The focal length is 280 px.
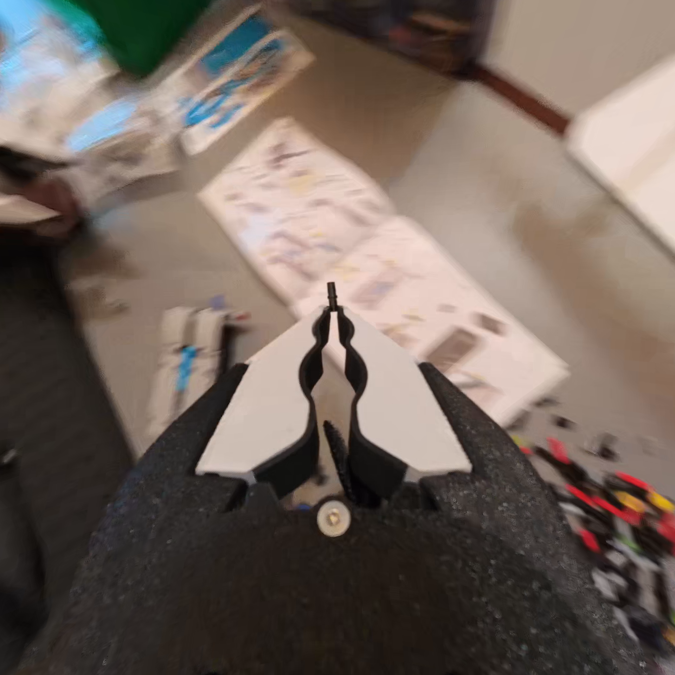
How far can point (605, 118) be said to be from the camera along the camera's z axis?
0.232 m

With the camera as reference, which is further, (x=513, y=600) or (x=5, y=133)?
(x=5, y=133)

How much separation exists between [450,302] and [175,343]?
0.239 metres

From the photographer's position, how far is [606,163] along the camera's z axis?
22.6 cm

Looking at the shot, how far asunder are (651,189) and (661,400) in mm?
158

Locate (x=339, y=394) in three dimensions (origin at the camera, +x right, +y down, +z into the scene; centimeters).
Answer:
(0.2, 5.0, 24.7)

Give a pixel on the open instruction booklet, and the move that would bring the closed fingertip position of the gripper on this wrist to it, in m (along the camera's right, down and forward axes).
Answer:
[368,270], offset (0.028, -0.043, 0.094)

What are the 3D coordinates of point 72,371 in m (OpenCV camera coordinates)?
(-0.276, 0.035, 0.296)

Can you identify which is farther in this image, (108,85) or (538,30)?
(108,85)

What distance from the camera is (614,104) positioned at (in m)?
0.232

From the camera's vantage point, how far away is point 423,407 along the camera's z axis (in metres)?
0.079

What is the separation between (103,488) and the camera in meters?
0.260

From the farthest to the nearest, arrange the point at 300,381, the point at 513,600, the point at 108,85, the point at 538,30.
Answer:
the point at 108,85, the point at 538,30, the point at 300,381, the point at 513,600

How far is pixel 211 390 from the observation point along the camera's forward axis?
8.5 cm

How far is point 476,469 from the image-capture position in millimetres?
64

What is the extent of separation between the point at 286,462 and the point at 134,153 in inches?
15.41

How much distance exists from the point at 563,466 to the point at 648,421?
0.064m

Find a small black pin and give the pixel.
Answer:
(331, 294)

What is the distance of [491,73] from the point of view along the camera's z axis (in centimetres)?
26.6
